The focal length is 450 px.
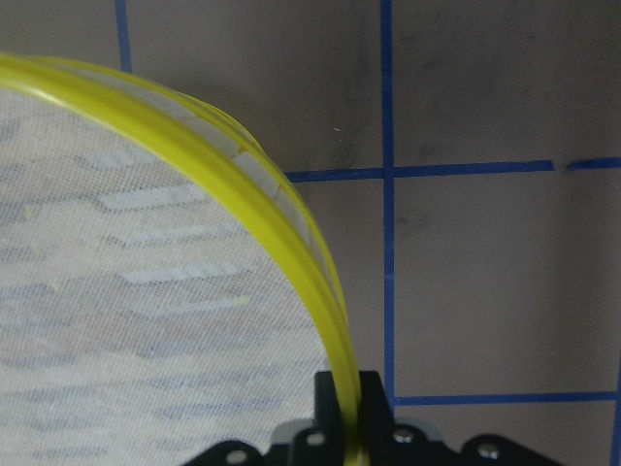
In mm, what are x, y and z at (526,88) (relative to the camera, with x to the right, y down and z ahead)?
(191, -128, 406)

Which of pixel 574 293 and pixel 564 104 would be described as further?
pixel 574 293

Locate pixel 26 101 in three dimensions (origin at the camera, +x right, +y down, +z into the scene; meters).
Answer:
(-0.088, -0.039, 0.135)

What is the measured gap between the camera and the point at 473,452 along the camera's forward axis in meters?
0.10

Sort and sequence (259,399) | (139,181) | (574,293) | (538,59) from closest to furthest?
(139,181), (259,399), (538,59), (574,293)

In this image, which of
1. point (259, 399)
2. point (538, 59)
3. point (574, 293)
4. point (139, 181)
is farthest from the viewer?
point (574, 293)

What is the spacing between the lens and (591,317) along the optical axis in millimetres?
443

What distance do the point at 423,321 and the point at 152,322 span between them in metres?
0.34

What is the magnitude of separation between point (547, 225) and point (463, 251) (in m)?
0.08

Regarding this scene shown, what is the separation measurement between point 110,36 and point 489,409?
0.52 metres

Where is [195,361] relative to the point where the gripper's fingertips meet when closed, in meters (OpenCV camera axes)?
(-0.055, -0.012, 0.006)

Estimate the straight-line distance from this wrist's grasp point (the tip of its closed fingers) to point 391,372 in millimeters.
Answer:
323

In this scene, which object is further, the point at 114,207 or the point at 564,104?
the point at 564,104

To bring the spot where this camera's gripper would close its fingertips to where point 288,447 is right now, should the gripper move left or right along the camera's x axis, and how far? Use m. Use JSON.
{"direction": "left", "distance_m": 0.018}

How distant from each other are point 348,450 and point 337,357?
3.0cm

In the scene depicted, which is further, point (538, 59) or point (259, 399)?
point (538, 59)

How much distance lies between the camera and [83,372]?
0.17 meters

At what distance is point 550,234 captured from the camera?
0.43m

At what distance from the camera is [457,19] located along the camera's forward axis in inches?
15.66

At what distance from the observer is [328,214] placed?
435 mm

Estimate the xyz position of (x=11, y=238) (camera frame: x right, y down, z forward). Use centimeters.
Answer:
(-10.8, 0.3, 15.8)

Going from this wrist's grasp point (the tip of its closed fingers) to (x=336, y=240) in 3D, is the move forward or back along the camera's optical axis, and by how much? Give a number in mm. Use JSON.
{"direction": "forward", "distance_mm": 280}

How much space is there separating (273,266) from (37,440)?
12.4cm

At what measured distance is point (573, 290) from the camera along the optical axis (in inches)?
17.28

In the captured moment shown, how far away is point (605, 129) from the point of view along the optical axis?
40.9 centimetres

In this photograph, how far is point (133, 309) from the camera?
16.2cm

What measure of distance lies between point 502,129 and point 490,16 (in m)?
0.10
